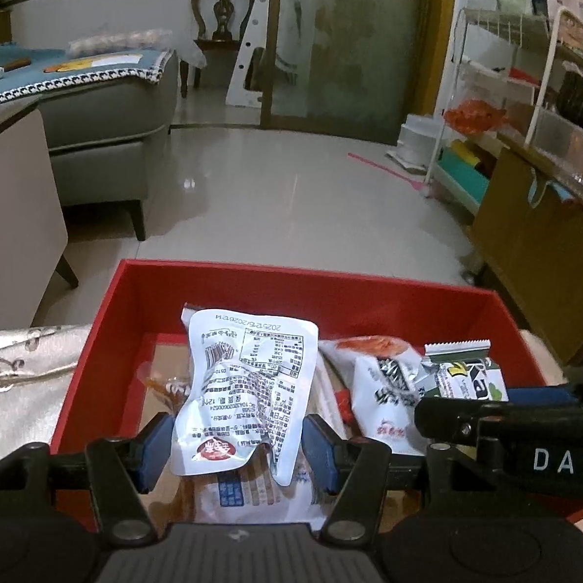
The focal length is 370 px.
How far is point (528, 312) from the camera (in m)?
0.532
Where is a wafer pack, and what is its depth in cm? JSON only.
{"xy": [464, 373], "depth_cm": 14.5}
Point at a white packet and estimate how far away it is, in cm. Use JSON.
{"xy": [247, 383], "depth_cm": 15.1}
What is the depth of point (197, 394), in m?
0.153
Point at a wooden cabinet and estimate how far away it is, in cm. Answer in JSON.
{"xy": [545, 260], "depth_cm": 47.5}
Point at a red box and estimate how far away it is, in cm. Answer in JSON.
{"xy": [304, 292], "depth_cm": 23.4}
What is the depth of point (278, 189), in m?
1.006
